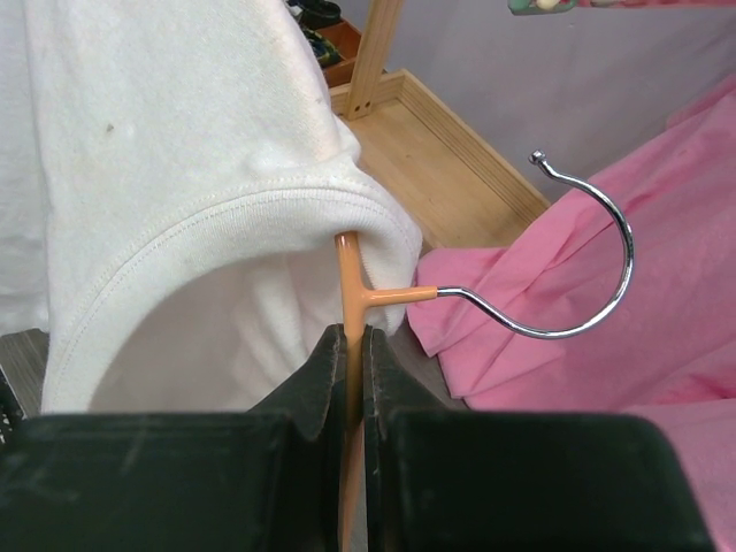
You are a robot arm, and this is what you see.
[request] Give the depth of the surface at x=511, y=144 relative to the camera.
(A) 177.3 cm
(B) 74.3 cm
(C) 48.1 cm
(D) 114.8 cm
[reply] (B) 74.3 cm
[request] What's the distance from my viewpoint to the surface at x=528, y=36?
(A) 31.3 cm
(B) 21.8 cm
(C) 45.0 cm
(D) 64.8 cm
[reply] (D) 64.8 cm
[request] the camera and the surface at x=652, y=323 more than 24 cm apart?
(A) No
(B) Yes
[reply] (B) Yes
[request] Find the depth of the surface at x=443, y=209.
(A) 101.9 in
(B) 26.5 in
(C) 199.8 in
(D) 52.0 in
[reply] (B) 26.5 in
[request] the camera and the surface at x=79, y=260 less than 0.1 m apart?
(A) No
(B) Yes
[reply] (A) No
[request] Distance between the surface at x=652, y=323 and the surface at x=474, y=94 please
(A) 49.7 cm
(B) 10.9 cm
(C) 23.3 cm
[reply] (A) 49.7 cm
